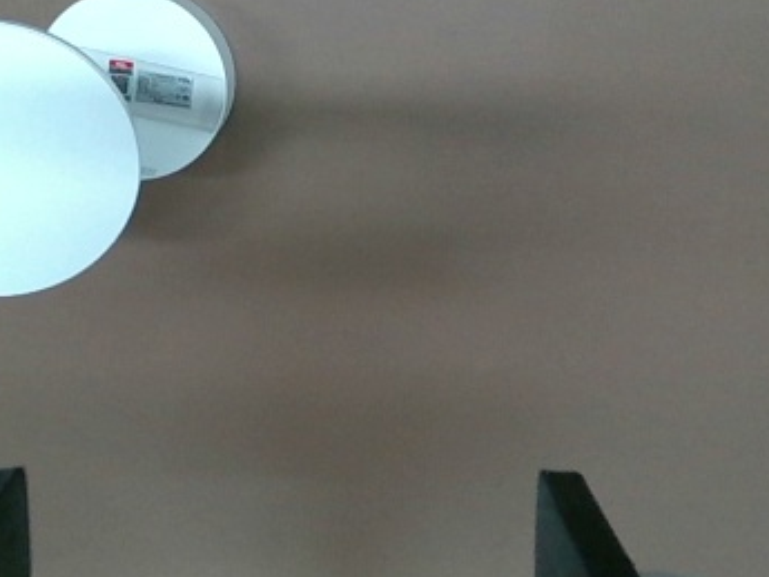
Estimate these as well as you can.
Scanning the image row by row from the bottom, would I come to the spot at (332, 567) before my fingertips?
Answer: Yes.
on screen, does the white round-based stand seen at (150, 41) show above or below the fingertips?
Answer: Above.
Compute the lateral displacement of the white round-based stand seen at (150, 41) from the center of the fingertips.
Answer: Left 10.3 centimeters.
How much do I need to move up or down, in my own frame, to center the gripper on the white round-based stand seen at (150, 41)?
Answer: Up 10.4 centimeters.
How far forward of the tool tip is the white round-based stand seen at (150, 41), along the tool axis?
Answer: 36.3 centimeters.
